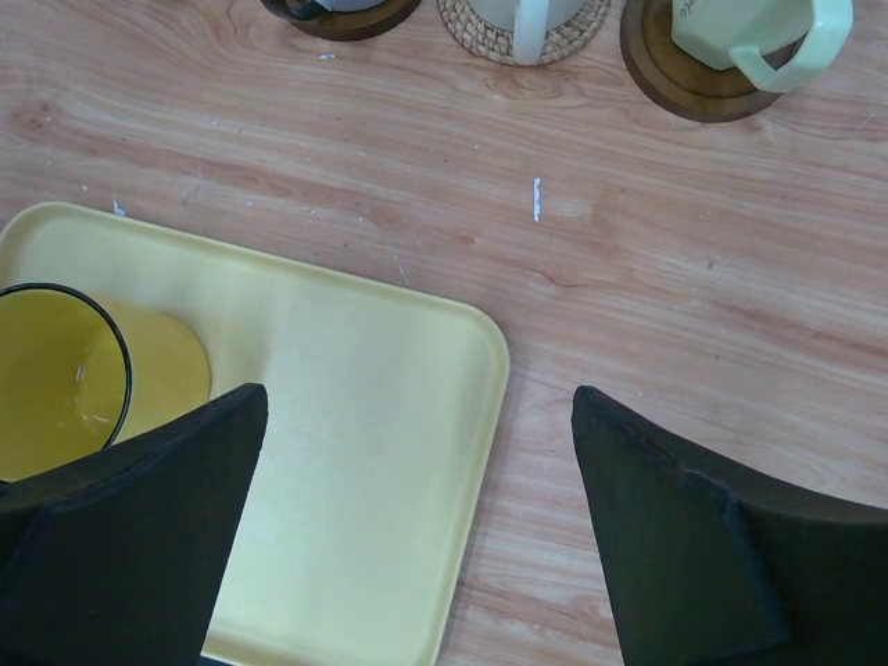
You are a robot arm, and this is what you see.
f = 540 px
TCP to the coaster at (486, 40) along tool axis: 26 cm
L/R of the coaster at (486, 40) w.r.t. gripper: right
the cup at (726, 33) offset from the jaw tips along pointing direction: 21 cm
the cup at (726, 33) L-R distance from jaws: right 15 cm
